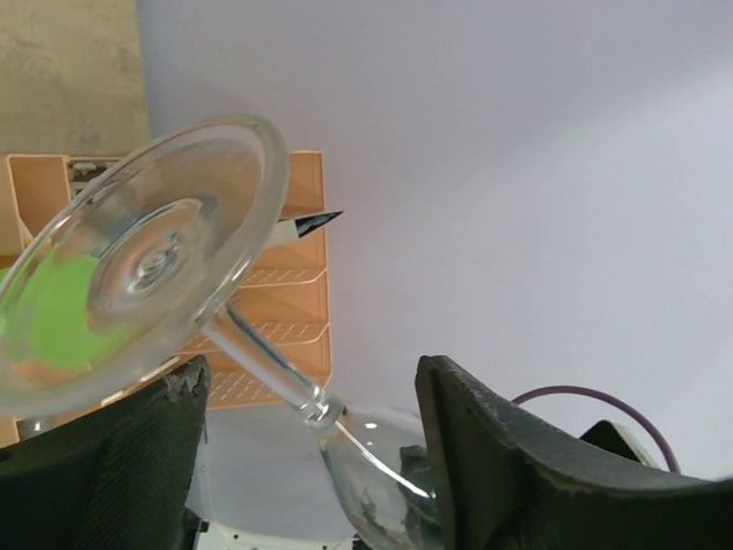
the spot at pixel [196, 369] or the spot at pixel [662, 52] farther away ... The spot at pixel [662, 52]
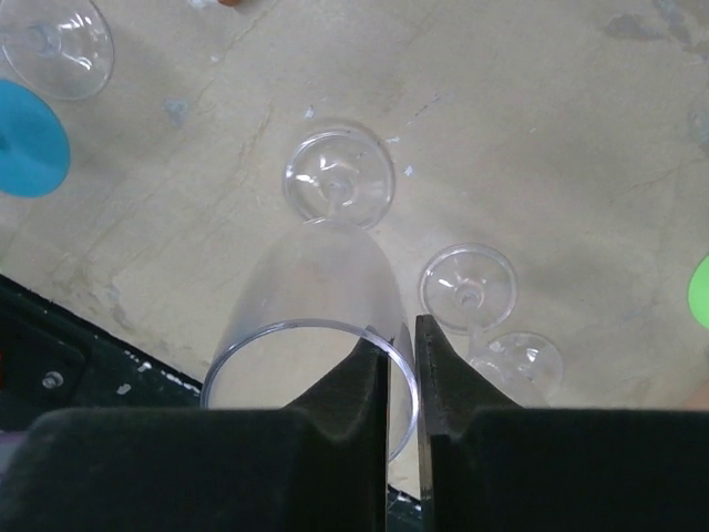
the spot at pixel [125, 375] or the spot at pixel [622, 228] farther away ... The spot at pixel [125, 375]
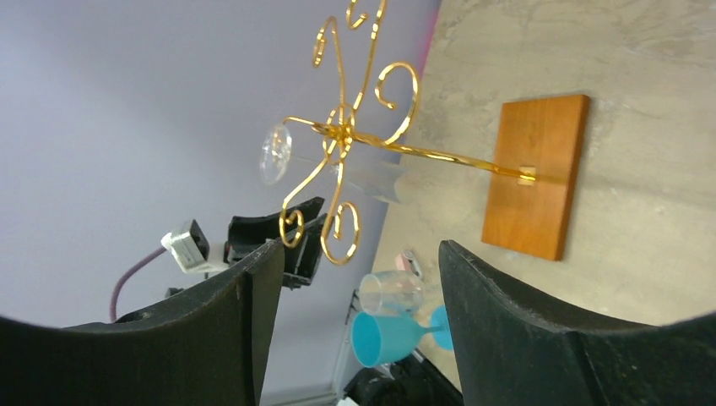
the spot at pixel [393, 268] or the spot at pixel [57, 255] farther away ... The spot at pixel [393, 268]
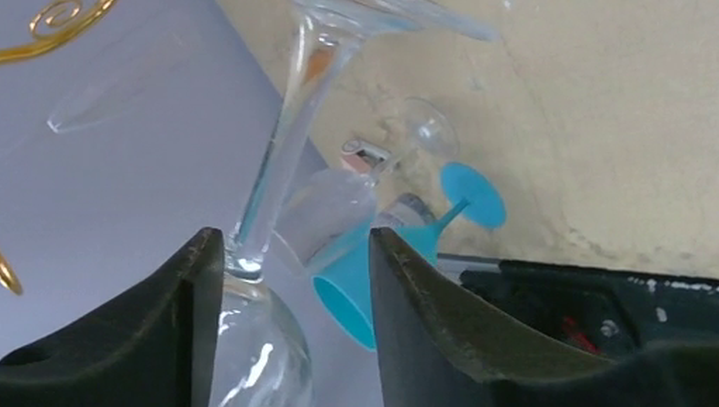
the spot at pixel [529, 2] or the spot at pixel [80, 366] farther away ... The spot at pixel [529, 2]
